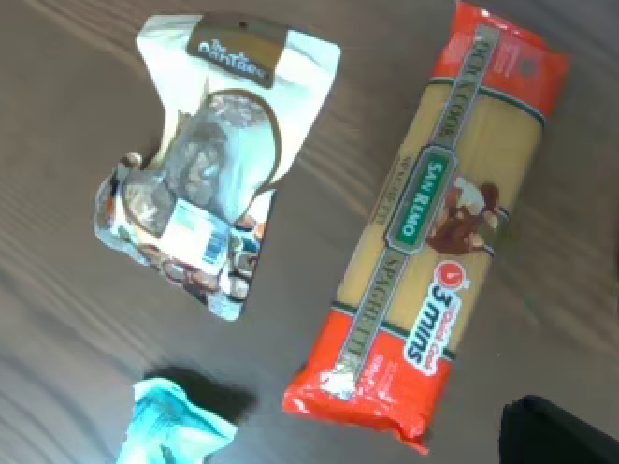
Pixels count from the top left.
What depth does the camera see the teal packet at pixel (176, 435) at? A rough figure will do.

I'd estimate 38 centimetres.

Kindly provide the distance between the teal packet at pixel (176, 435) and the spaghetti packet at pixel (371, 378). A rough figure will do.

It's about 13 centimetres.

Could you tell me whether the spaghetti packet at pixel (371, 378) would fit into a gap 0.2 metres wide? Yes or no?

Yes.

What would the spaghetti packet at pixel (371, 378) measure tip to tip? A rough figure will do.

Estimated 30 centimetres.

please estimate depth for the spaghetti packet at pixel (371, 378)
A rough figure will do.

It's roughly 39 centimetres from the lens.

